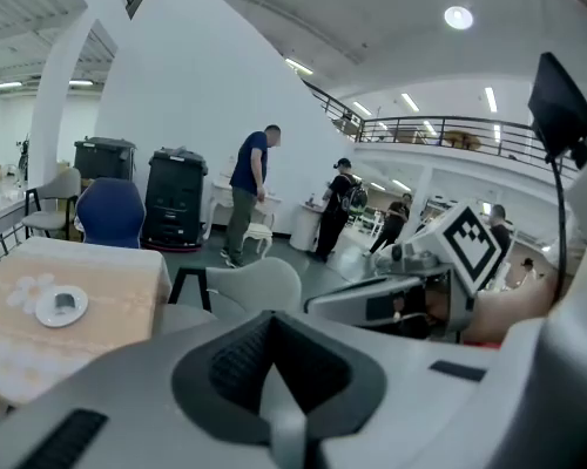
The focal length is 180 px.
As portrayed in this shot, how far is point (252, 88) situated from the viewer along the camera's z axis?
198.3cm

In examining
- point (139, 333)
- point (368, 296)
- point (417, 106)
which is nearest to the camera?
point (368, 296)

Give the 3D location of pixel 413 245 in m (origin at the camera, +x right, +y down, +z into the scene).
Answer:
(0.130, 0.013, 0.176)

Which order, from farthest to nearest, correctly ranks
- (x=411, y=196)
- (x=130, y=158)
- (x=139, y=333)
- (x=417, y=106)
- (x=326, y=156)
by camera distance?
(x=417, y=106), (x=411, y=196), (x=326, y=156), (x=130, y=158), (x=139, y=333)

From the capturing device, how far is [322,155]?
293.4 cm

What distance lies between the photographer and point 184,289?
0.69 metres

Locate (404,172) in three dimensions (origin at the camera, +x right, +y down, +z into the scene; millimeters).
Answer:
(3044, -1624, 4324)

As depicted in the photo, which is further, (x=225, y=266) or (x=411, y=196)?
(x=411, y=196)

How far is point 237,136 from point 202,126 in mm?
499

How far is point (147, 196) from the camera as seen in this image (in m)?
1.36

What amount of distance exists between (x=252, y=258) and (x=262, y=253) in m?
0.13

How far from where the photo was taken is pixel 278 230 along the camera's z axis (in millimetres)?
2995

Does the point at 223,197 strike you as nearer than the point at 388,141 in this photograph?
Yes

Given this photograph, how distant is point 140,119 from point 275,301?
2.59 m

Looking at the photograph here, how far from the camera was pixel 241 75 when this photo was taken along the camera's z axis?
1830 mm

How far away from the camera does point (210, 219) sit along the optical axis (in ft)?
6.85

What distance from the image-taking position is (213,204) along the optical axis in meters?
2.04

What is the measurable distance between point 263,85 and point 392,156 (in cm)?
350.4

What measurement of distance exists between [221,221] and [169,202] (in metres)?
0.97

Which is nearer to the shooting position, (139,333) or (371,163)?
(139,333)

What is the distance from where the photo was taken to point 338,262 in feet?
9.86

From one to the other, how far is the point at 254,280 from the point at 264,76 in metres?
2.79

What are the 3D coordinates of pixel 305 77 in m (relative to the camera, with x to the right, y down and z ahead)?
(0.575, -5.411, 4.896)
